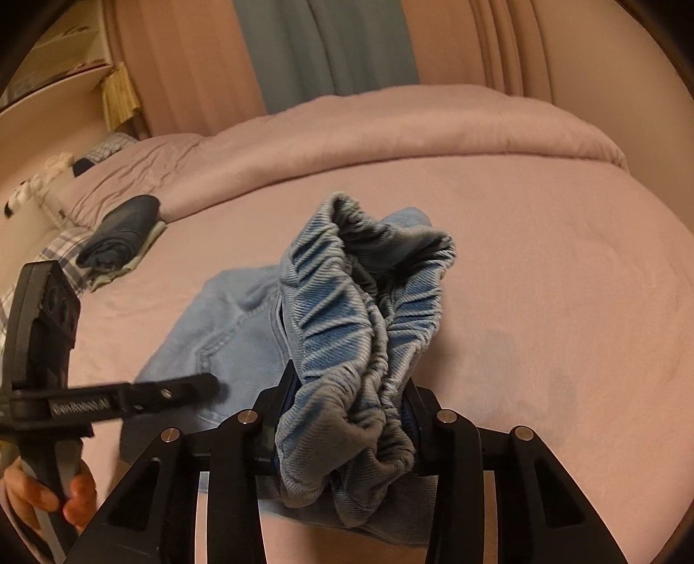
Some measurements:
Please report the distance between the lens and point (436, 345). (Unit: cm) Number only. 17.9
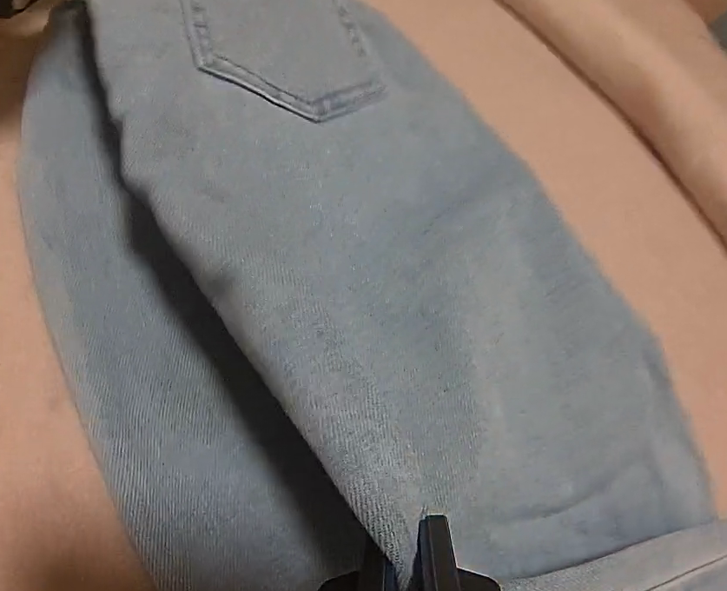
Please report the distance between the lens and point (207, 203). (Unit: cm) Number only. 14.1
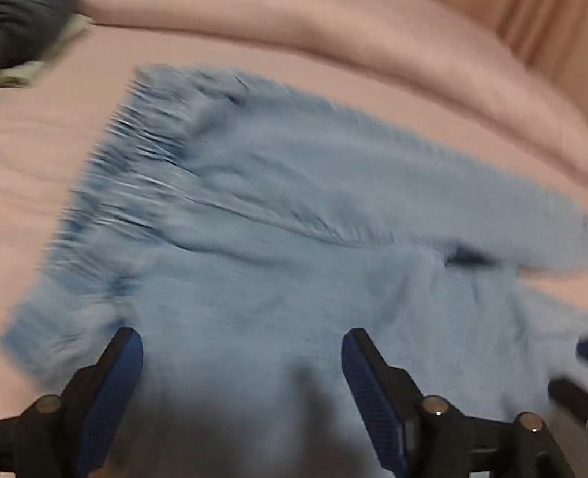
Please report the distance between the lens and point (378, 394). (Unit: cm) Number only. 8.8
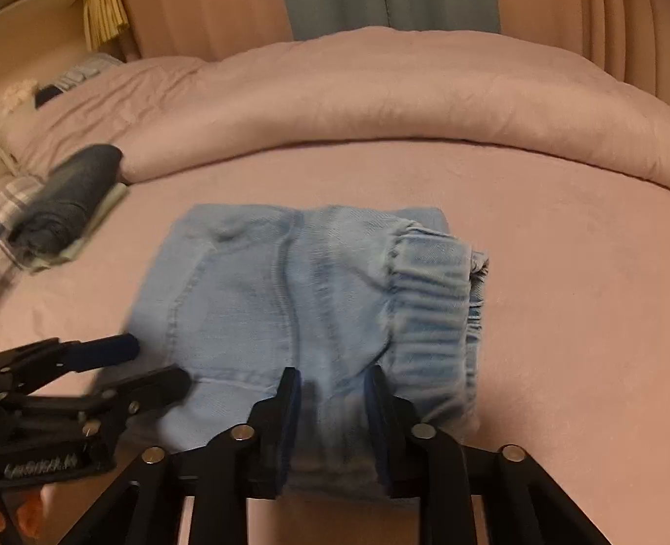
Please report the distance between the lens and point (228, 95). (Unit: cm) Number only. 44.6
